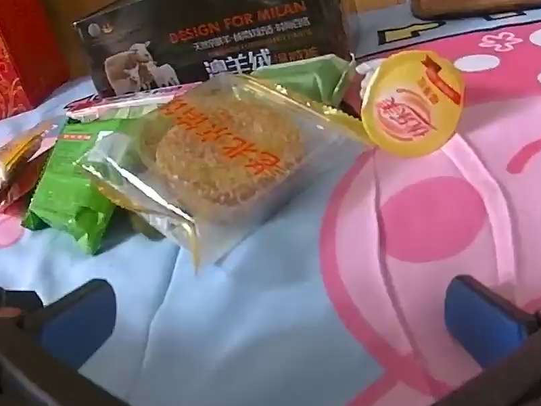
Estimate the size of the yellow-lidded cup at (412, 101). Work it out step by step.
True span ~ 4.8 cm
Endpoints: (410, 157), (414, 50)
Span in the image = sqrt((414 - 410)**2 + (157 - 50)**2) = 107 px
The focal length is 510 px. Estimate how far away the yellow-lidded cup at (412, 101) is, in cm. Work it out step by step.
Distance from the camera = focal length * true span / span in the image = 510 * 4.8 / 107 = 22.9 cm
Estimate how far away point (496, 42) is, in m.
0.308
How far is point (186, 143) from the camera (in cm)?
21.3
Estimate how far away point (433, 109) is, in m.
0.219
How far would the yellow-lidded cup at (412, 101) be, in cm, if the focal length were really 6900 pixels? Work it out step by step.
Distance from the camera = focal length * true span / span in the image = 6900 * 4.8 / 107 = 309.5 cm
